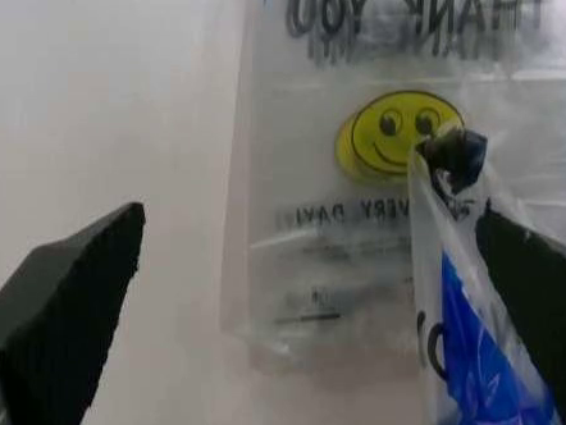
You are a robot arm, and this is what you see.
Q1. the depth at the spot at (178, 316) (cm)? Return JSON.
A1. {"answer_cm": 43.7}

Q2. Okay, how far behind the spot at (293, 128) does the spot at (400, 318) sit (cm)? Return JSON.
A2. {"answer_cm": 6.1}

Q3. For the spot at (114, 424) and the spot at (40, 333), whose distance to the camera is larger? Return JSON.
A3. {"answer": "spot at (114, 424)"}

